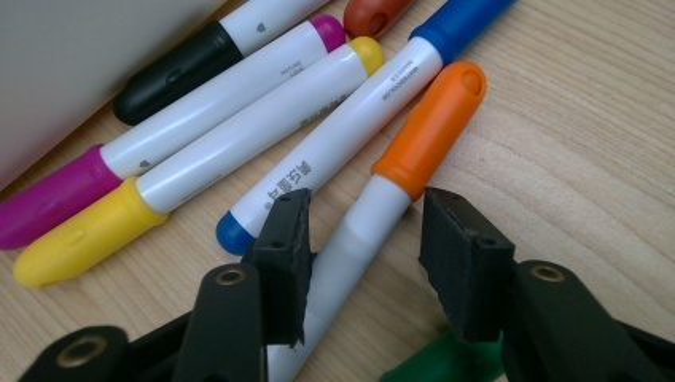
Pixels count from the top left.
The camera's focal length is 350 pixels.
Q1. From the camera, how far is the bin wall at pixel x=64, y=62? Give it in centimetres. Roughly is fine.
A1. 9 centimetres.

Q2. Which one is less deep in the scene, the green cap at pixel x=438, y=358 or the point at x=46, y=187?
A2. The green cap at pixel x=438, y=358.

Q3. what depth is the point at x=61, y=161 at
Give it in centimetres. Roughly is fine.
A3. 13 centimetres.

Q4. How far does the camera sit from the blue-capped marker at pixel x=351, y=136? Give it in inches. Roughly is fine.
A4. 4 inches.

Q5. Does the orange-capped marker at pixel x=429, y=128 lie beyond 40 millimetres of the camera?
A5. Yes.

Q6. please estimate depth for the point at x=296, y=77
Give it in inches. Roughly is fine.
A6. 4 inches.

